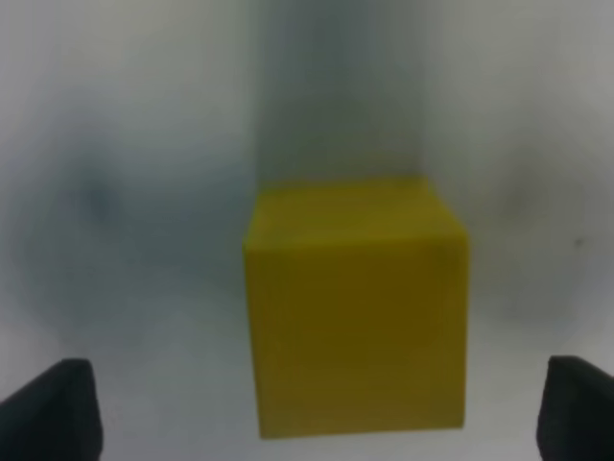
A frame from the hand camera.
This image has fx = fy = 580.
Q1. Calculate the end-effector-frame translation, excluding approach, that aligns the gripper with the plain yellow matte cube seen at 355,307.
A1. right: 0.5 centimeters, then up: 2.2 centimeters

